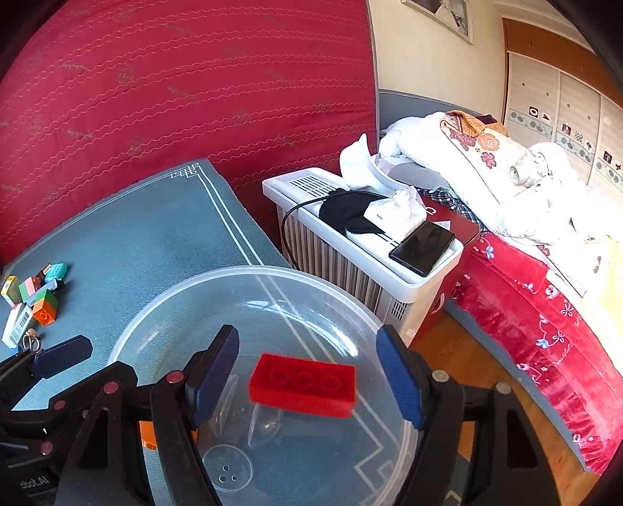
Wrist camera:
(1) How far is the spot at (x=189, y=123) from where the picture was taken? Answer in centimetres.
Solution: 52.4
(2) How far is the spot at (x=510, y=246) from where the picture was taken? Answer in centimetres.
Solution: 66.6
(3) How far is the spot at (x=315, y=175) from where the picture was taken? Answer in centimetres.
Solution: 69.1
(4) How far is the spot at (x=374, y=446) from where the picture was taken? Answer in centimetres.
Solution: 12.9
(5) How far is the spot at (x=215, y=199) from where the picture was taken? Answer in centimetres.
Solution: 36.3
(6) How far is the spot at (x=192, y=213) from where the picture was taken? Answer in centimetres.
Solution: 34.0
